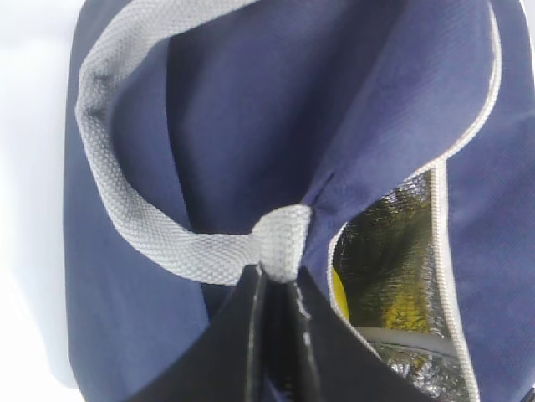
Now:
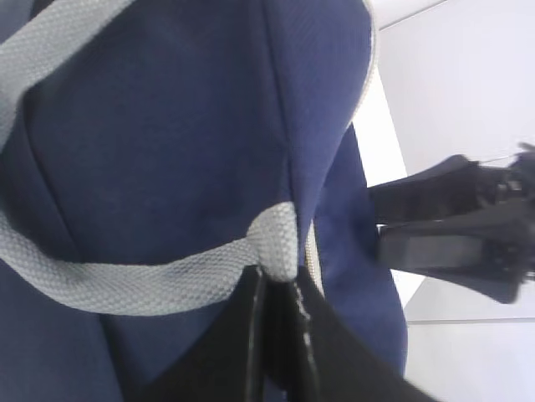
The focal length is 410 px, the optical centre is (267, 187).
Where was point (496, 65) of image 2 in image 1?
out of view
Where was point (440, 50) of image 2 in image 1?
out of view
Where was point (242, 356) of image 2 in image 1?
on the gripper
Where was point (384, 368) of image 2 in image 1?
on the gripper
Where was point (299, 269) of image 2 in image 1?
on the gripper
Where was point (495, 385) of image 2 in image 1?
out of view
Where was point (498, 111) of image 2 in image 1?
out of view
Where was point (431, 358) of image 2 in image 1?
out of view
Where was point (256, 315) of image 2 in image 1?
on the gripper
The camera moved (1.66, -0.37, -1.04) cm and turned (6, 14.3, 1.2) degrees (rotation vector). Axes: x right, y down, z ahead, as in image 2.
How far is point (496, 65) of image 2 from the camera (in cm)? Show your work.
Match in image 1: out of view, so can't triangulate
Depth by eye ~ 84.3 cm
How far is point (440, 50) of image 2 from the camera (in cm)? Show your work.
Match in image 1: out of view, so can't triangulate
Depth by eye ~ 90.5 cm
